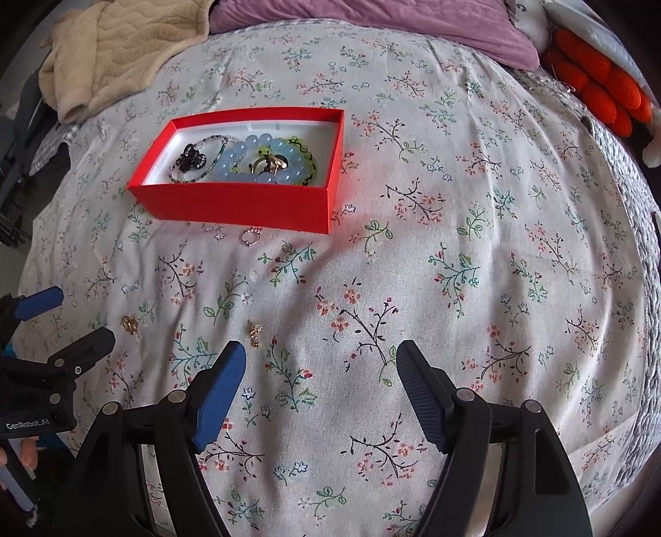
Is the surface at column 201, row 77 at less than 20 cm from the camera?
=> No
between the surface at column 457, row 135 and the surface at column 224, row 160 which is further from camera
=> The surface at column 457, row 135
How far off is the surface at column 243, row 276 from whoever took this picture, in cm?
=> About 18.8 cm
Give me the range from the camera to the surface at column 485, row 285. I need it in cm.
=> About 17.3 cm
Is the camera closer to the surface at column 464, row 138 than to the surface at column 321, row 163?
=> No
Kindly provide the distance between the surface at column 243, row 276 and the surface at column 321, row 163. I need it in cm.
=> About 10.5 cm
